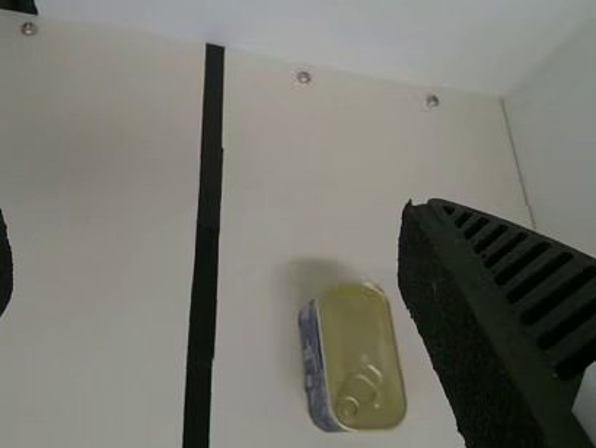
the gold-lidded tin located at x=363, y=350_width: 6.7 cm
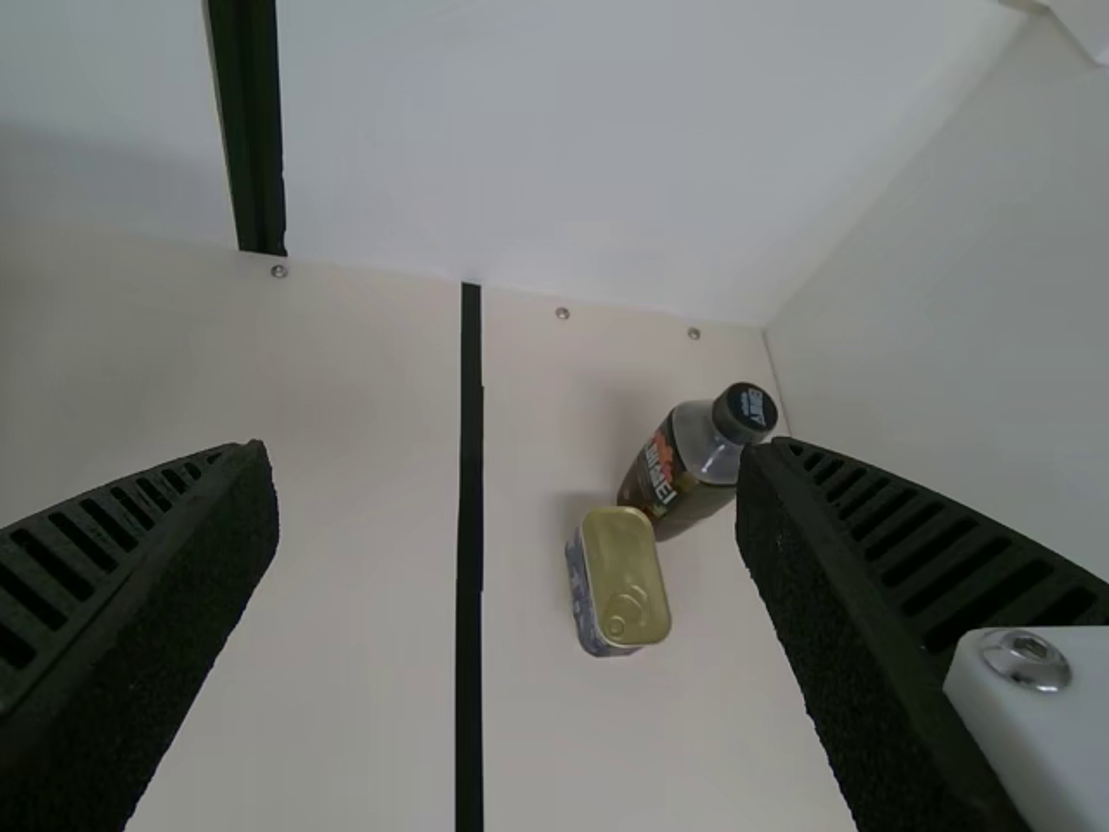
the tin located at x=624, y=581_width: 6.6 cm
